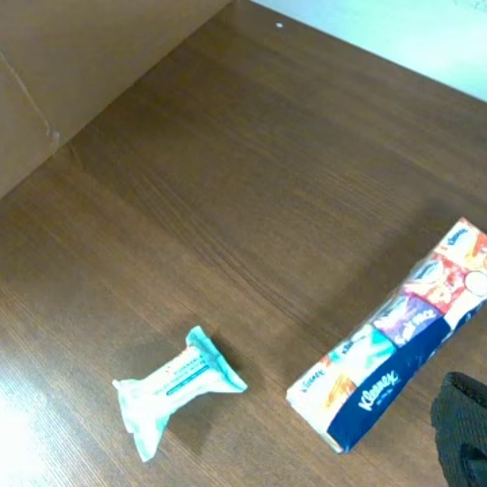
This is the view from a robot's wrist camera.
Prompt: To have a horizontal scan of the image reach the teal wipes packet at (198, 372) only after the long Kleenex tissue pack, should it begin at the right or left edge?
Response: Right.

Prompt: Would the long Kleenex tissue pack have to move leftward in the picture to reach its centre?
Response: Yes.

